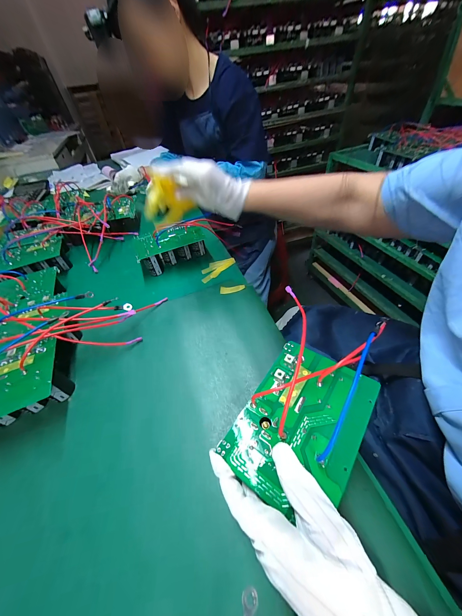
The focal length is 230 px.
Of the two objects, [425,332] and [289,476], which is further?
[425,332]

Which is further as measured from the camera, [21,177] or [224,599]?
[21,177]

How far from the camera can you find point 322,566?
150mm

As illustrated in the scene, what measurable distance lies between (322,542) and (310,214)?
0.404 metres

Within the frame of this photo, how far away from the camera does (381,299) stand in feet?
3.272

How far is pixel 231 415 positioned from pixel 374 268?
96.0 centimetres

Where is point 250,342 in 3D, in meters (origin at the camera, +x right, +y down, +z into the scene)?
(0.031, 0.057, 0.370)

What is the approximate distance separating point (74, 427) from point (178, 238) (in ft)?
1.280

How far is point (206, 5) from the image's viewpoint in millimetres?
820

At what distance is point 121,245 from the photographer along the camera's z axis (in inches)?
25.25

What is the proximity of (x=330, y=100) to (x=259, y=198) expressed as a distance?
1.252 m

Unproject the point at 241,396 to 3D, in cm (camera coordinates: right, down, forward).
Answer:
(1.5, 12.2, 31.3)

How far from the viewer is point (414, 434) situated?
300mm

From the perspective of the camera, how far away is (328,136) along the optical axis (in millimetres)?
1282

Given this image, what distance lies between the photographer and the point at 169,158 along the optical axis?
3.067 feet

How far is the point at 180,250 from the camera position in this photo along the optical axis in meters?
0.529

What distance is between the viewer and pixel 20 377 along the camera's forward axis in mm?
306

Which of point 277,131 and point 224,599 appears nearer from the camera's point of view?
point 224,599

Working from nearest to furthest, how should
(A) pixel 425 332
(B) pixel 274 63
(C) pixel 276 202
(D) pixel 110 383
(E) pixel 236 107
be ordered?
(A) pixel 425 332
(D) pixel 110 383
(C) pixel 276 202
(E) pixel 236 107
(B) pixel 274 63

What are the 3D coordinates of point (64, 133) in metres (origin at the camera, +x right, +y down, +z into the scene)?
(-1.126, -1.180, 1.537)

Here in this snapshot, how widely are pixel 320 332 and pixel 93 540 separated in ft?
1.565

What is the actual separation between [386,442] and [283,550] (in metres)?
0.249

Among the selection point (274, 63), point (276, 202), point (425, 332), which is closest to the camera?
point (425, 332)
